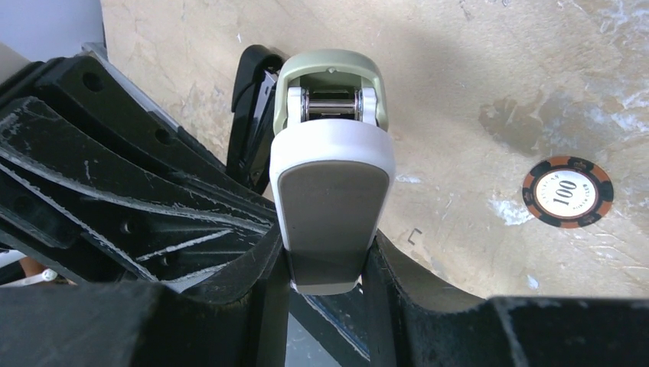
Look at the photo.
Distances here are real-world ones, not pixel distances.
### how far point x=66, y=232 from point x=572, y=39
About 0.234 m

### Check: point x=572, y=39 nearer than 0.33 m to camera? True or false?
True

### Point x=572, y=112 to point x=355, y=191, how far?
About 0.142 m

